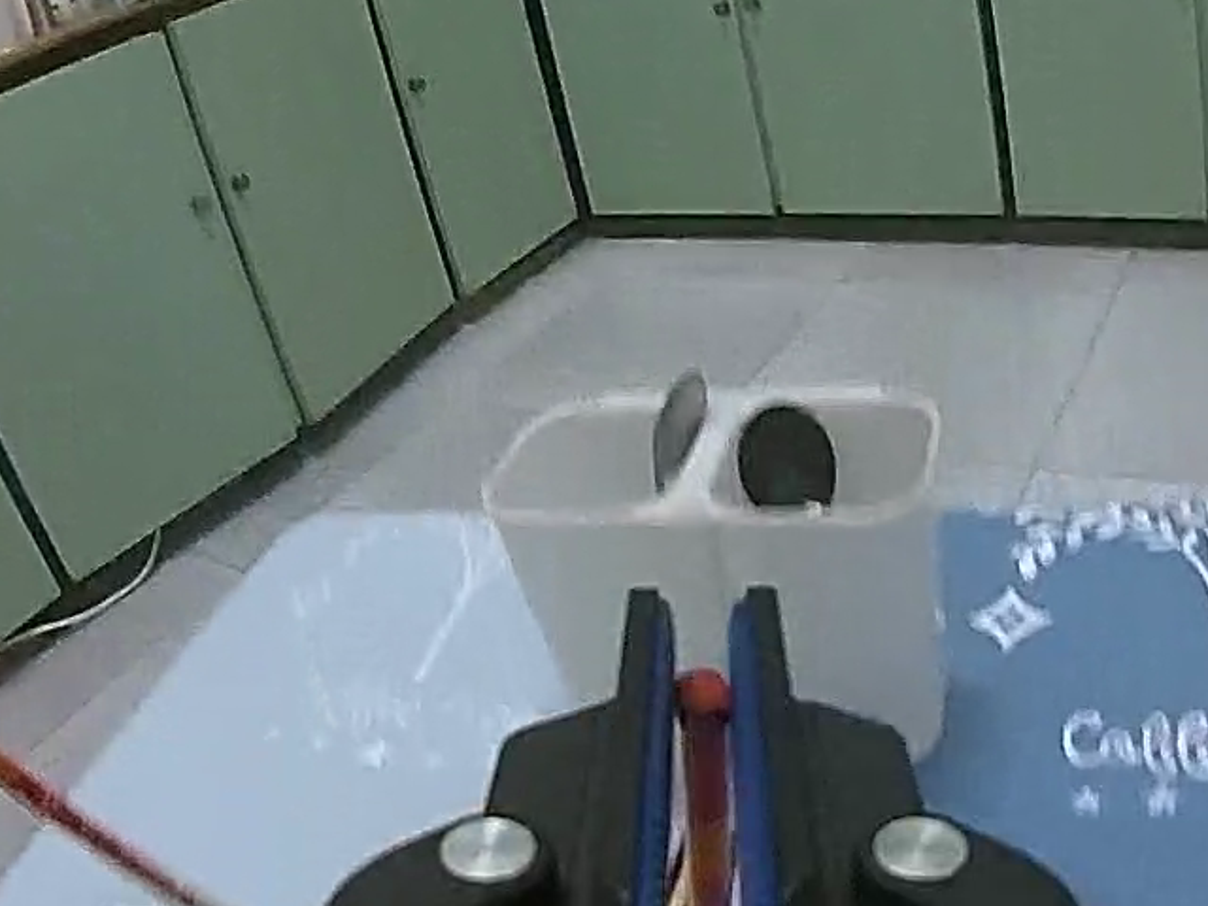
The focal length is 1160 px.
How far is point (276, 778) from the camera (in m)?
0.454
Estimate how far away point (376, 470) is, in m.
1.775
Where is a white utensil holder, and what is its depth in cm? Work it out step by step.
Pixel: (637, 527)
Endpoints: (519, 581), (934, 572)
Size in pixels = √((934 - 519)² + (581 - 572)²) = 415 px
Actual size ≈ 14.2 cm
Depth = focal length · actual size / size in pixels = 1160 · 14.2 / 415 = 39.7 cm
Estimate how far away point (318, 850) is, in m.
0.414
